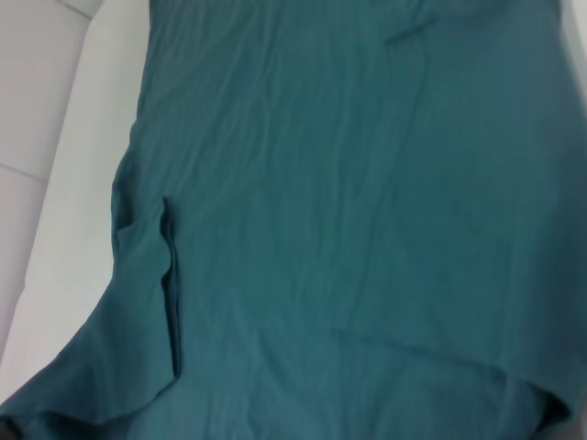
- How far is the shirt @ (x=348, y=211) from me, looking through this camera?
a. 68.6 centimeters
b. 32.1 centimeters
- b
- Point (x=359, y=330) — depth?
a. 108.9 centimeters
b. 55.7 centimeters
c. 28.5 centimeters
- c
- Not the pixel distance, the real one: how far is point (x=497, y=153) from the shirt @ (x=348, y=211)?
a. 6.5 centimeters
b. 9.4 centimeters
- b
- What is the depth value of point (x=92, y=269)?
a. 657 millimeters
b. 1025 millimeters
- a
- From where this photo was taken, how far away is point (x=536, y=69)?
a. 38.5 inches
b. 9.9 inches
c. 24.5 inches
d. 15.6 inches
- b
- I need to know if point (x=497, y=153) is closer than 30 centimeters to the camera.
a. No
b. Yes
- b
